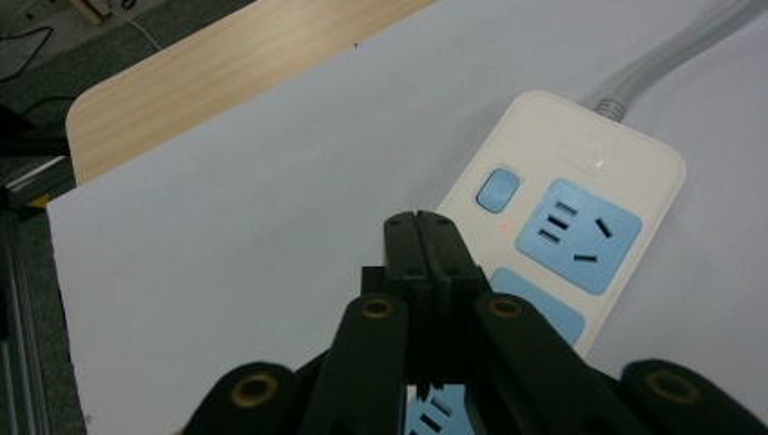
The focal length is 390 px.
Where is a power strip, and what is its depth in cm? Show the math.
Position in the image: (558, 200)
Edges: (471, 163), (638, 258)
Span in pixels = √((638 − 471)² + (258 − 163)²) = 192 px
Physical span ≈ 6.9 cm
Depth = focal length × physical span ÷ span in pixels = 390 × 6.9 ÷ 192 = 14.0 cm
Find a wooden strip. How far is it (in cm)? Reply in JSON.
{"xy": [258, 48], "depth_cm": 27.2}
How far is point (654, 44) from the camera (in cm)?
19.8
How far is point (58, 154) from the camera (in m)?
1.073
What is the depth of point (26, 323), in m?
1.035
